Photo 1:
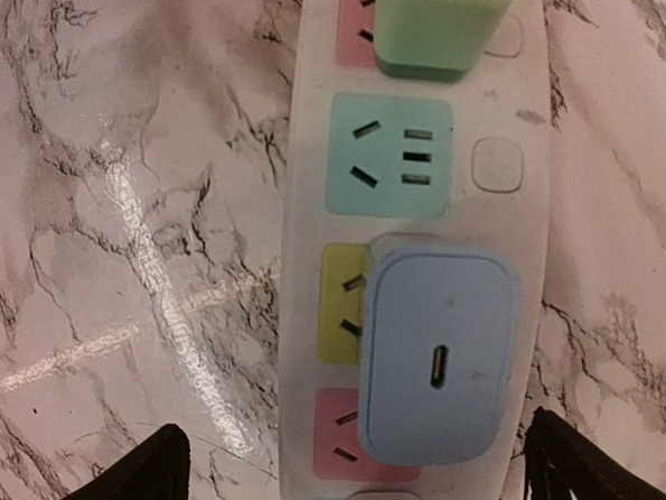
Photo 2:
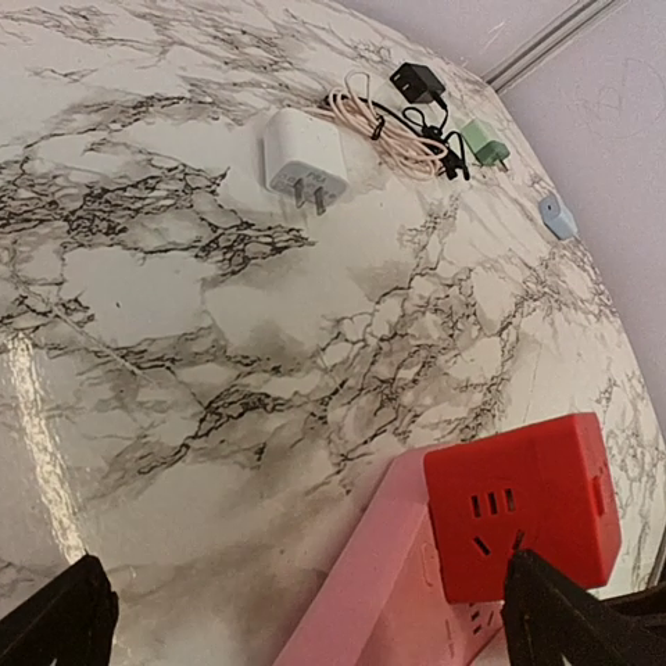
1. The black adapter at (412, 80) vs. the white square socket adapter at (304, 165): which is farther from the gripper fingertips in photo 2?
black adapter
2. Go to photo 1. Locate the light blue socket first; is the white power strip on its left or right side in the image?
right
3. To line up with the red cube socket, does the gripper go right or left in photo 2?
right
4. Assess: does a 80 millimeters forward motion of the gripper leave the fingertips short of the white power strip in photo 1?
no
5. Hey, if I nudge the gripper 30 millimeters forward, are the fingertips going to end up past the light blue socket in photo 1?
no
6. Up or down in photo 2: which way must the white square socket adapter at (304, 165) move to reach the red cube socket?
down
